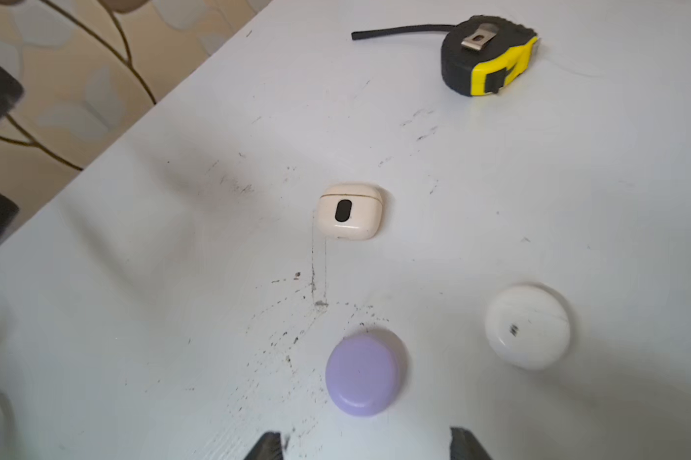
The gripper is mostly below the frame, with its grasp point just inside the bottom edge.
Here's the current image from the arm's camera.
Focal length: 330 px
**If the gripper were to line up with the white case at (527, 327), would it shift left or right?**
right

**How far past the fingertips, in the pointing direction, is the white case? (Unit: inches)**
4.3

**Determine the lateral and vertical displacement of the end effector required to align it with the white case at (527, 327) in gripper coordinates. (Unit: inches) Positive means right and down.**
4.1, 1.6

